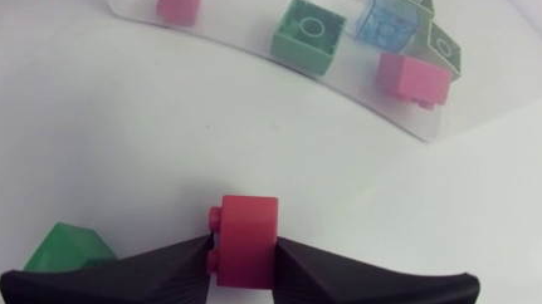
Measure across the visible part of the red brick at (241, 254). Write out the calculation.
Actual size ≈ 3.3 cm
Edges: (240, 288), (244, 196)
Size in the image = sqrt((244 - 240)^2 + (288 - 196)^2) = 92 px
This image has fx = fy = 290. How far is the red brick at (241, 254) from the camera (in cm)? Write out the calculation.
Distance from the camera = focal length * actual size / size in the image = 290 * 3.3 / 92 = 10.4 cm
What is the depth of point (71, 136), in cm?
13.2
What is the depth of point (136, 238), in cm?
12.0
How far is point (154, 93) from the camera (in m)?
0.14
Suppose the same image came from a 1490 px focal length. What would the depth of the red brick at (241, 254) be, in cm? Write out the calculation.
Distance from the camera = focal length * actual size / size in the image = 1490 * 3.3 / 92 = 53.4 cm
